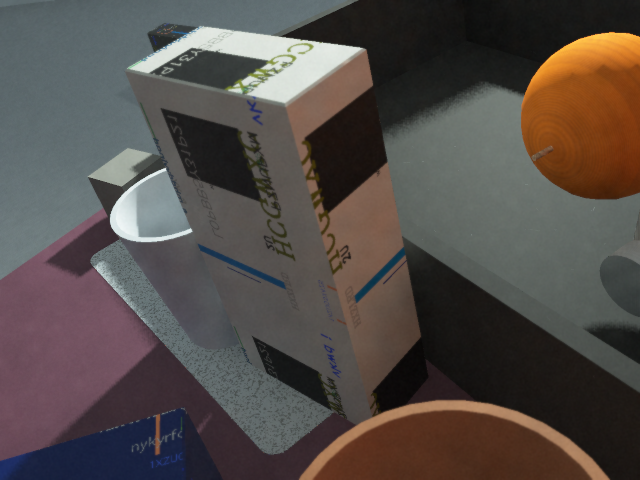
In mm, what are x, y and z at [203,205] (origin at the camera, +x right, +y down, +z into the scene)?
(-47, -14, 278)

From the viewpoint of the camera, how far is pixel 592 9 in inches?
18.19

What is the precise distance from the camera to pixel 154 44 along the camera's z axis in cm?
182.5

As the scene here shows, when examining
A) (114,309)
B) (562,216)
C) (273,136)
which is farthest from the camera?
(114,309)

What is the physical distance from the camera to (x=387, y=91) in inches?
21.45

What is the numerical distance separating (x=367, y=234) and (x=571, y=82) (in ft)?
0.353

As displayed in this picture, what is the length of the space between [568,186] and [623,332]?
0.071m

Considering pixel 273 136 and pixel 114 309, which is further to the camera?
pixel 114 309

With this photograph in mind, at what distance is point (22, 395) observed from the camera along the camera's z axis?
14.58 inches

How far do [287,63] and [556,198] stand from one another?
22.6cm

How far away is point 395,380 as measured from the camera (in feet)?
0.972

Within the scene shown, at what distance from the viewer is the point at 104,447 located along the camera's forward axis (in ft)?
0.771

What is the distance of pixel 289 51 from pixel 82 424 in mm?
219

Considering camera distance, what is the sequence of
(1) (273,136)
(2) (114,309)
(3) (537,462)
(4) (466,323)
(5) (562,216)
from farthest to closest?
(2) (114,309), (5) (562,216), (4) (466,323), (1) (273,136), (3) (537,462)

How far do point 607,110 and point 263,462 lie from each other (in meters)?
0.204

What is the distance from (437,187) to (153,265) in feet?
0.623

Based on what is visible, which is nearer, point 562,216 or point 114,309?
point 562,216

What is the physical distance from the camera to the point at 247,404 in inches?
13.02

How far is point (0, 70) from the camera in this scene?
281.6 centimetres

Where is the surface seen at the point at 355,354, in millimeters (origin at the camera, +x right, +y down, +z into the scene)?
(14, 44, 267)

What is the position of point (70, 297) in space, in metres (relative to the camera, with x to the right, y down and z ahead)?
(-0.155, 0.036, 0.430)

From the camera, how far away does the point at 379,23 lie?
530mm
